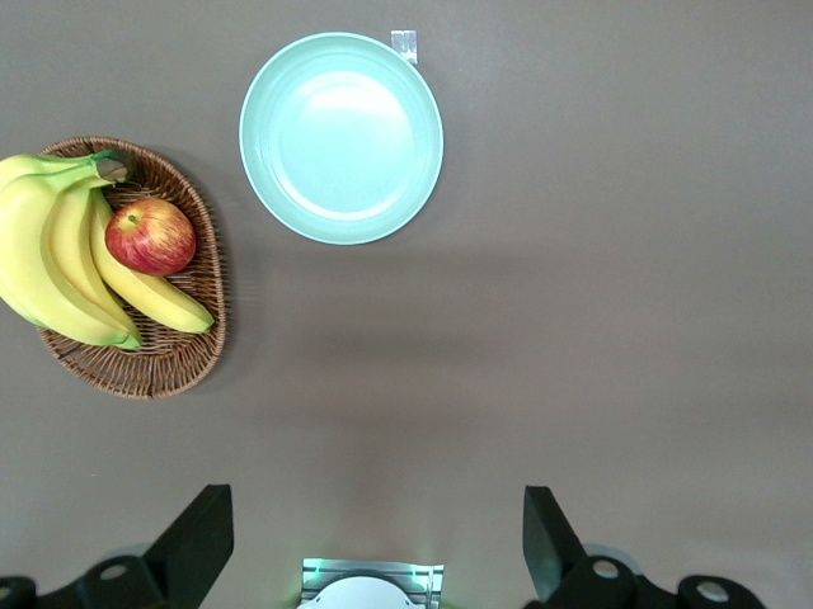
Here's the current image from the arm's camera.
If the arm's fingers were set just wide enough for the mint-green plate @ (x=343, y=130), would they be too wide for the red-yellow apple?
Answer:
yes
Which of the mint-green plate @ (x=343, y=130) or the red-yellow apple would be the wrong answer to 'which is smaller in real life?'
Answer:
the mint-green plate
